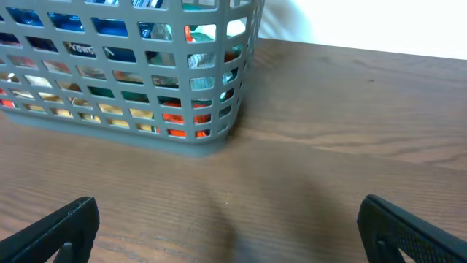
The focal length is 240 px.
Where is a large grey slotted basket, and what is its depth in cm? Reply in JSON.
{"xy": [190, 145], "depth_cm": 28.7}
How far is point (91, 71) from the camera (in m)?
0.22
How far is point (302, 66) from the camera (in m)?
0.48
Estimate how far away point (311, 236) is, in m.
0.23
